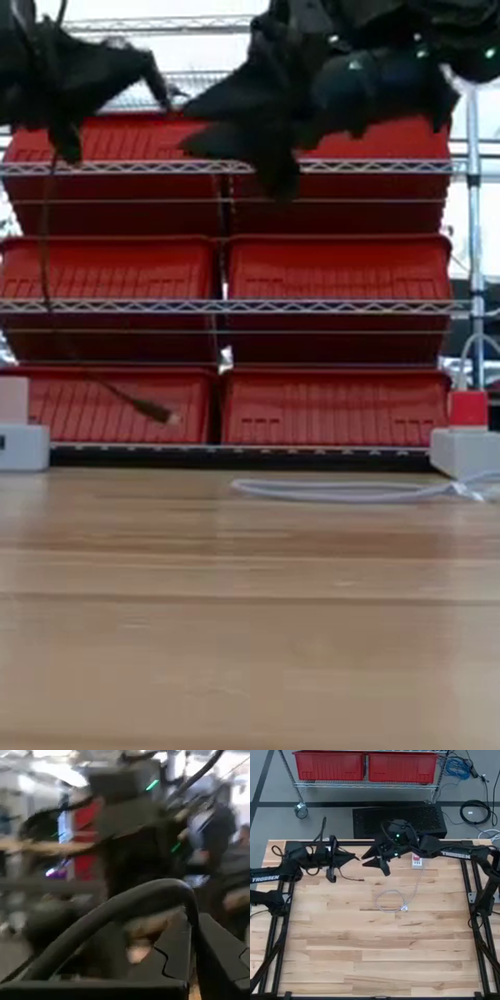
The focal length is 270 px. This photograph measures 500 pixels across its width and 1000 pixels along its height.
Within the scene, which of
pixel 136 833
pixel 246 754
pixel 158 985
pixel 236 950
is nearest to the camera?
pixel 158 985

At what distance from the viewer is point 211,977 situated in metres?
0.073

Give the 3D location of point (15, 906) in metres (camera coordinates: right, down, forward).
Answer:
(-1.021, 0.304, 2.730)

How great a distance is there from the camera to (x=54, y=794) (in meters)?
4.466

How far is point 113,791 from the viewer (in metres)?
0.226

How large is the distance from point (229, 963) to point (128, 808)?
173mm

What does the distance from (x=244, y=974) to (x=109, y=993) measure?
3.6cm

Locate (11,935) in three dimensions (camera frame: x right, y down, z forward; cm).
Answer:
(-110.9, 60.6, 285.3)

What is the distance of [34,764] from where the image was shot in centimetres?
436.5

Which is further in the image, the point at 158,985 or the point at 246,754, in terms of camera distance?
the point at 246,754

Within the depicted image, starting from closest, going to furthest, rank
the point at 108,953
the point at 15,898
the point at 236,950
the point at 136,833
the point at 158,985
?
1. the point at 158,985
2. the point at 236,950
3. the point at 108,953
4. the point at 136,833
5. the point at 15,898

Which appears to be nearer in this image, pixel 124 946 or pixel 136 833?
pixel 124 946

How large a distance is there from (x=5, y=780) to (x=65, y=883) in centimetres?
284.8

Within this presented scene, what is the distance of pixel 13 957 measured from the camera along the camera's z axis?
2395mm

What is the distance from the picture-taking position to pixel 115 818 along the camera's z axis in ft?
0.715

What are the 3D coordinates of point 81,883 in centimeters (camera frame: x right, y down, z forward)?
(-34.0, 7.1, 225.6)

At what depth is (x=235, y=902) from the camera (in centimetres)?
22.2

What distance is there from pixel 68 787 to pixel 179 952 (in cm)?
466.9

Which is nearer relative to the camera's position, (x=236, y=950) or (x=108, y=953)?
(x=236, y=950)

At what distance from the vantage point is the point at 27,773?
4.459 metres

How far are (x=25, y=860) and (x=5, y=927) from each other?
2.463 ft

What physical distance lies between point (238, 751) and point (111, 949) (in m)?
4.433

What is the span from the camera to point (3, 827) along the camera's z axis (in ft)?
13.113
